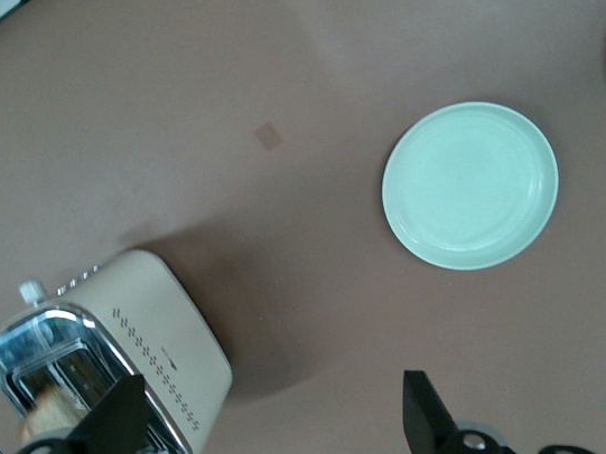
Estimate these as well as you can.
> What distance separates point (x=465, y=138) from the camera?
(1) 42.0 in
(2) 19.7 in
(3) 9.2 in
(2)
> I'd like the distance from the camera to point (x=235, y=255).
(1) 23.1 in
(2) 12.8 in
(1)
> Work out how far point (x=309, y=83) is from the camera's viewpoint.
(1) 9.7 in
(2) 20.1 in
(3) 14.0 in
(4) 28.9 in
(2)
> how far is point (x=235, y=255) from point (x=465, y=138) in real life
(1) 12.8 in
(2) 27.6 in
(1)
